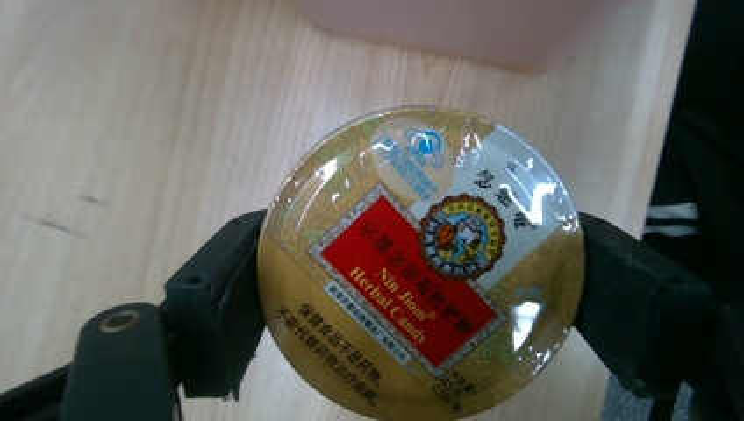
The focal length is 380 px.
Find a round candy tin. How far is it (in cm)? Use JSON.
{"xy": [422, 244], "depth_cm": 6.9}
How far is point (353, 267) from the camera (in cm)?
6.9
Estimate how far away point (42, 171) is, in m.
0.216
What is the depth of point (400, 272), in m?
0.069
